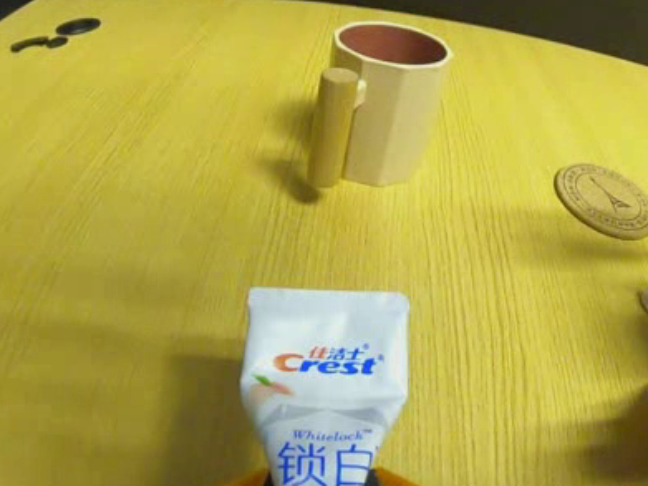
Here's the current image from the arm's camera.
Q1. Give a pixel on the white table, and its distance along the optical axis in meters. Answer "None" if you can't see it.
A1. None

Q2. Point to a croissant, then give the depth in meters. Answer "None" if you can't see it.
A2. None

